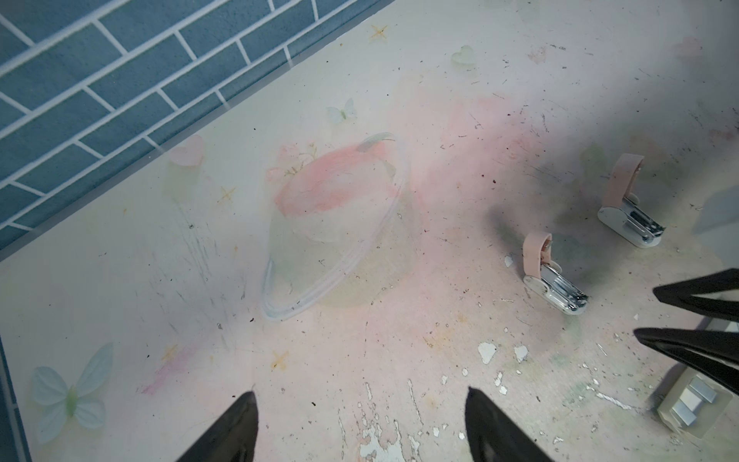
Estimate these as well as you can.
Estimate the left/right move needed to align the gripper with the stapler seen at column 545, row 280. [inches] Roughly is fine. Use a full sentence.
The lateral offset of the stapler seen at column 545, row 280 from the gripper fingertips is 8 inches right.
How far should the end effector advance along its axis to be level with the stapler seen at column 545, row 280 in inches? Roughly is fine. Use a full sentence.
Along where the gripper points, the separation between its tips and the stapler seen at column 545, row 280 is 7 inches.
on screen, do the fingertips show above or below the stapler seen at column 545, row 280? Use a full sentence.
In the image, the fingertips are below the stapler seen at column 545, row 280.
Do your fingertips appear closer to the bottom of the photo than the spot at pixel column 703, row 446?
No.
